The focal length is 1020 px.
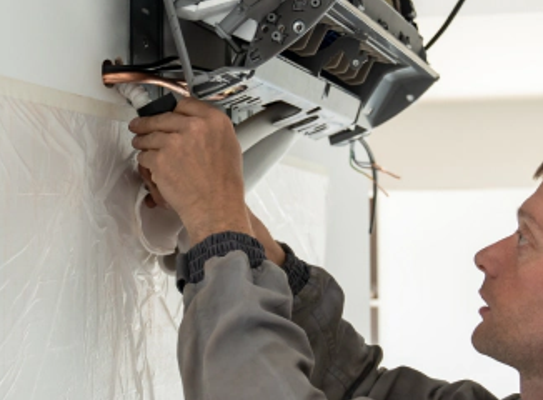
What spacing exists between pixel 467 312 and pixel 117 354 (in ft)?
8.35

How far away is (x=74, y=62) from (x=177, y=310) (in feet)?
1.01

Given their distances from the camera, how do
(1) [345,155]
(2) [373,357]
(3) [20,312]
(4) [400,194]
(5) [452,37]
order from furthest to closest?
(4) [400,194]
(5) [452,37]
(1) [345,155]
(2) [373,357]
(3) [20,312]

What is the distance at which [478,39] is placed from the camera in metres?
2.82

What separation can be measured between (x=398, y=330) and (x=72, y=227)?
2.66m

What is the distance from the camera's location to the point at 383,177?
3.80m

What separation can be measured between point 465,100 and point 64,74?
3.16 meters

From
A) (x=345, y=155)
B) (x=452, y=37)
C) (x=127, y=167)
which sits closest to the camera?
(x=127, y=167)

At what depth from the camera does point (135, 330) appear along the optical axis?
3.35 ft

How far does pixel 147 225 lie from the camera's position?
3.35 ft

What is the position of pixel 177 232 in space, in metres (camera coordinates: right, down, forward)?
(-0.09, 0.03, 1.04)

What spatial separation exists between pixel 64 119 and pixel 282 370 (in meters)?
0.29

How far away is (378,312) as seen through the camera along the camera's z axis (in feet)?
11.6

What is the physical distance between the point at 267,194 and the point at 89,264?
430mm

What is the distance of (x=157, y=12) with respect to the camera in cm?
104

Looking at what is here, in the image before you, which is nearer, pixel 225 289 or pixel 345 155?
pixel 225 289

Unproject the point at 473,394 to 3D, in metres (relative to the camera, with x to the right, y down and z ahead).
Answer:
(0.26, 0.25, 1.27)

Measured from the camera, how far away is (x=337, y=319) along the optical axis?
3.88 feet

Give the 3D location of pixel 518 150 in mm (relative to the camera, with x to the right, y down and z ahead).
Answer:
(955, -190, 3886)

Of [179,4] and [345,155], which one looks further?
[345,155]

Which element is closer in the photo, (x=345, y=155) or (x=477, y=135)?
(x=345, y=155)

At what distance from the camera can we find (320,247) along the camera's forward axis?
5.12ft

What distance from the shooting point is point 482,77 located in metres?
3.42
